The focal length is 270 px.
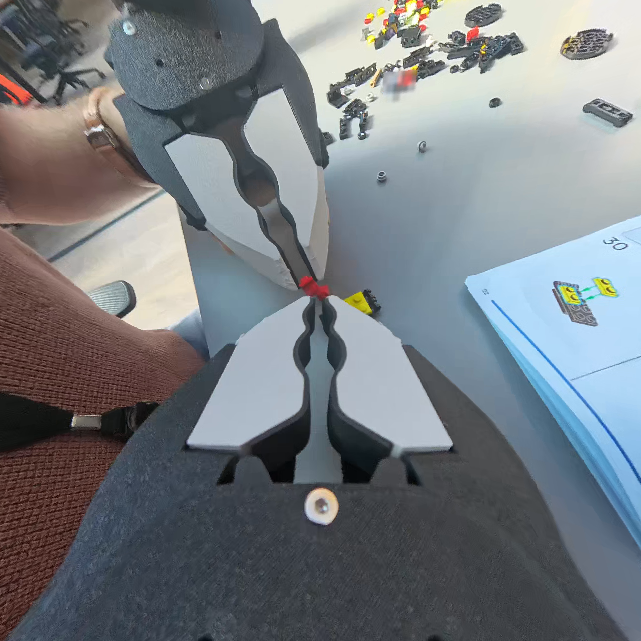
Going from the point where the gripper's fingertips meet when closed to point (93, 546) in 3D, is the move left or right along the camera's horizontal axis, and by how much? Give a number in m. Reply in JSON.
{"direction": "left", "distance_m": 0.039}

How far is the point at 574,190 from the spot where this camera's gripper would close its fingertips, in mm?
179

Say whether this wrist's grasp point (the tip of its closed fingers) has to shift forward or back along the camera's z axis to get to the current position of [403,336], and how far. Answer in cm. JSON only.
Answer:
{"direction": "forward", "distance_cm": 2.1}

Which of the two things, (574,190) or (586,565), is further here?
(574,190)

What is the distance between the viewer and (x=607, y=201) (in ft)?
0.529

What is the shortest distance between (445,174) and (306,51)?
1.016ft

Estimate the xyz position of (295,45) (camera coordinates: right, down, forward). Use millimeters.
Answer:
(-35, -383, 374)

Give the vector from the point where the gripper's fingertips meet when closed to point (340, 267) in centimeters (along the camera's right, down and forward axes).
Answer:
(1.6, -2.9, 5.7)

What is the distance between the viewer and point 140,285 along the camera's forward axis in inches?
56.33

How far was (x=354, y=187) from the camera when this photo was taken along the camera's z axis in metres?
0.229

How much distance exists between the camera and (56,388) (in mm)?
157

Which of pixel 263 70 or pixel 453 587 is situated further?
pixel 263 70

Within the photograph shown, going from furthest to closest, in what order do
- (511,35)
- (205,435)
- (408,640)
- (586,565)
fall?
(511,35)
(586,565)
(205,435)
(408,640)

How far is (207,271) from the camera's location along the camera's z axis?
0.241 meters

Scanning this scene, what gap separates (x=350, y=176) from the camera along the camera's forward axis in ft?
0.775

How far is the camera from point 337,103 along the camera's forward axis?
0.923 ft

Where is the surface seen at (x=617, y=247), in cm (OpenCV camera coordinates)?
(15.5, -3.8, 14.0)

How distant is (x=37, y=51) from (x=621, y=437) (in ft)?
17.116

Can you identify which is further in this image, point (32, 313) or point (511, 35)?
point (511, 35)

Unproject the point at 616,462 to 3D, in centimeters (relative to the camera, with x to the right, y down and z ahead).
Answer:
(11.1, 5.3, 10.1)

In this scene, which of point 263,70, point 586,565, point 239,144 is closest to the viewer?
point 586,565

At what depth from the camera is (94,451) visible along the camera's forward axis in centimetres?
15.8

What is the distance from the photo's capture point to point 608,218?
157 millimetres

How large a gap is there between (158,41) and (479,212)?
20.1 cm

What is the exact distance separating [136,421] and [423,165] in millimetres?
284

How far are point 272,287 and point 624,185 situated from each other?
23.2cm
